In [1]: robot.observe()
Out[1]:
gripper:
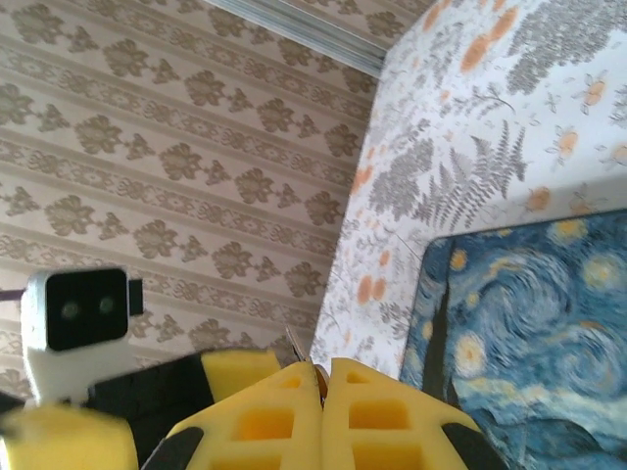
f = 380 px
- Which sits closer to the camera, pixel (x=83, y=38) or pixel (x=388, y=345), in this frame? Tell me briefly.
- Pixel (x=388, y=345), by the look of it.
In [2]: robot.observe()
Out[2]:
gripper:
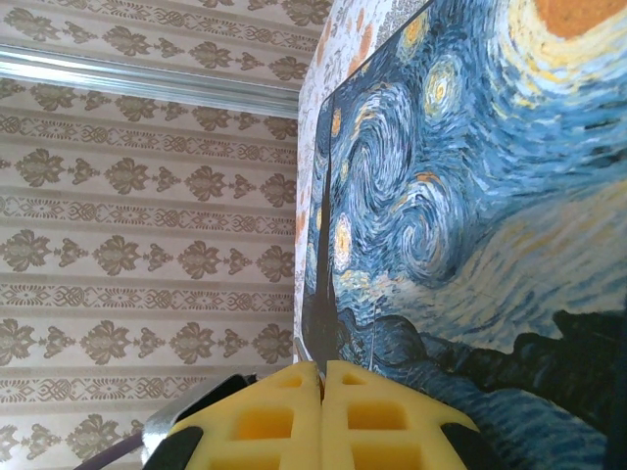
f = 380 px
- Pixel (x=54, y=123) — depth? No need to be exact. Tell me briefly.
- That's 26 inches.
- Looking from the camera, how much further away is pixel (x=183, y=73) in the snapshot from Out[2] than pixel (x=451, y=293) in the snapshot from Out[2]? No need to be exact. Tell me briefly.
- 24 inches.
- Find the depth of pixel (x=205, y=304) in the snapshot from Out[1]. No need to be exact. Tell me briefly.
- Maybe 26 inches.
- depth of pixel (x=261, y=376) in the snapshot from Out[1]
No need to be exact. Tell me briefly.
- Roughly 8 inches from the viewpoint.
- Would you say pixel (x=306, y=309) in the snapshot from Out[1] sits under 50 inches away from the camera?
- Yes
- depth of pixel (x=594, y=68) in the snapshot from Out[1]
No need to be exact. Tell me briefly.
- Around 10 inches.
